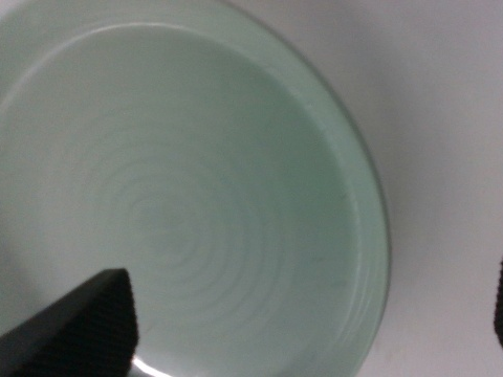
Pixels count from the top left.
**Question:** With respect to the gripper, is the green bowl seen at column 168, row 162 located on the left or on the right?
**Answer:** Relative to the gripper, the green bowl is on the left.

**Question:** remaining end effector advance to the green bowl?
**Answer:** The gripper's remaining advance to be level with the green bowl is 0.080 m.

**Question:** Up or down in my own frame, to aim at the green bowl?
**Answer:** To face the green bowl head-on, the arm should shift in its camera frame up.

